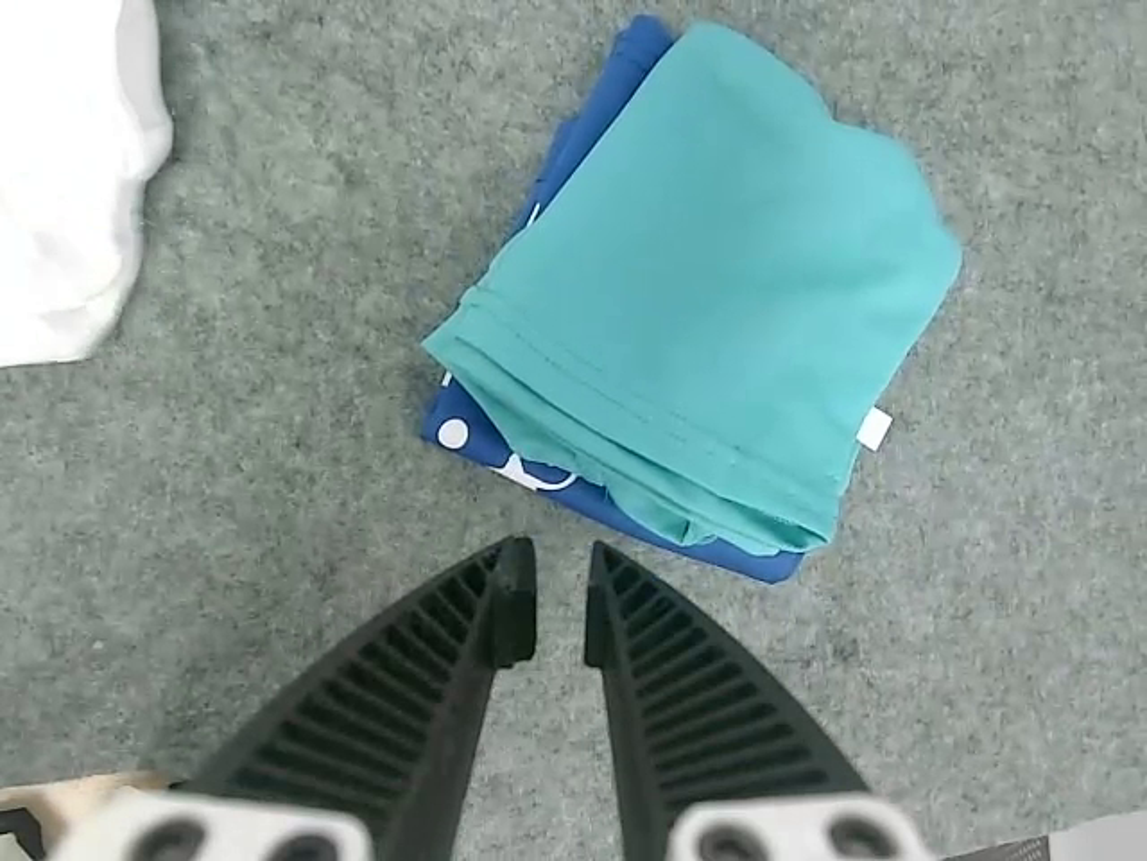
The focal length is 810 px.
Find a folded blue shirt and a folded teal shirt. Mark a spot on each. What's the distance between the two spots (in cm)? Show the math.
Folded blue shirt: at (481, 429), depth: about 27.4 cm
Folded teal shirt: at (717, 343), depth: about 27.5 cm
Difference across the image: about 8.5 cm
Depth difference = 27.5 - 27.4 = 0.1 cm
Straight-line distance = sqrt(difference across the image^2 + depth difference^2) = sqrt(8.5^2 + 0.1^2) = 8.5 cm
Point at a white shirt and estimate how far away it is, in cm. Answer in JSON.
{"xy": [72, 178], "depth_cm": 24.8}
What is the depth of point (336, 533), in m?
0.277
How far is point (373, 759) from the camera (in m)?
0.086
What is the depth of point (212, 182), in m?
0.263
